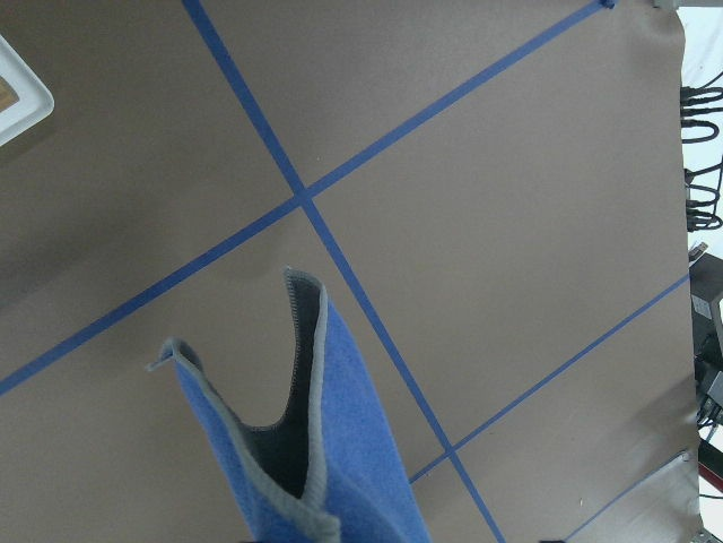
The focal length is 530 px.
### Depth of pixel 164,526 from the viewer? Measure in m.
Its depth is about 0.509 metres.

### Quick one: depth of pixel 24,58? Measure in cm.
31.0 centimetres.

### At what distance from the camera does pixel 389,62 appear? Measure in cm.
Maybe 40.5 centimetres.

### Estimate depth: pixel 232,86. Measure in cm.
Its depth is about 36.5 centimetres.

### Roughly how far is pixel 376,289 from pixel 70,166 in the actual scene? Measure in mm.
approx 268 millimetres

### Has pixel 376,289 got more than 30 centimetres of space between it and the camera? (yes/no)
Yes

